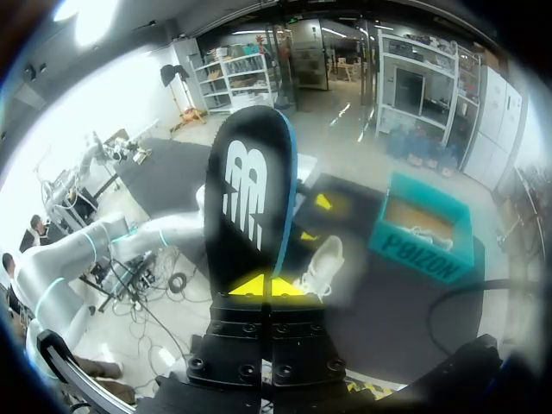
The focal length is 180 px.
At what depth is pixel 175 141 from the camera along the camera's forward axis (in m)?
1.59

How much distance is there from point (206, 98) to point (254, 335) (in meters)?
5.58

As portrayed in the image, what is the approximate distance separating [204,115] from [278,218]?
5.64m

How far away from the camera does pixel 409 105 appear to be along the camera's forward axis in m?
1.70

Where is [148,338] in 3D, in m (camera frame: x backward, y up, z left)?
(-1.041, -1.158, 1.089)

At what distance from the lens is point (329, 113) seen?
3.24 metres

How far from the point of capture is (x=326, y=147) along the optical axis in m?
2.44

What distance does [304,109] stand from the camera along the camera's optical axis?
3.57 m

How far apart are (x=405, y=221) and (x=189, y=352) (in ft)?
5.32

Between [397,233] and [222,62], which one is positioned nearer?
[397,233]

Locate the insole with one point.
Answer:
[251, 194]

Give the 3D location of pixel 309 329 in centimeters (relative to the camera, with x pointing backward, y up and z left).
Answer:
(-7.0, -5.5, -1.8)

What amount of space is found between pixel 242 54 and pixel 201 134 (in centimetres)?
200.0

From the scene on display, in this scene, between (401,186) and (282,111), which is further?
(282,111)

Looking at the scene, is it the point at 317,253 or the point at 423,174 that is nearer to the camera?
the point at 317,253

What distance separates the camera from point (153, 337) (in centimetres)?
105.0

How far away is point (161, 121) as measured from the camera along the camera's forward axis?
363.2 centimetres

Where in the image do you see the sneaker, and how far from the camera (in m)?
(319, 263), 0.523 m

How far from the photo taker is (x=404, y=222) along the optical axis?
1.955 ft
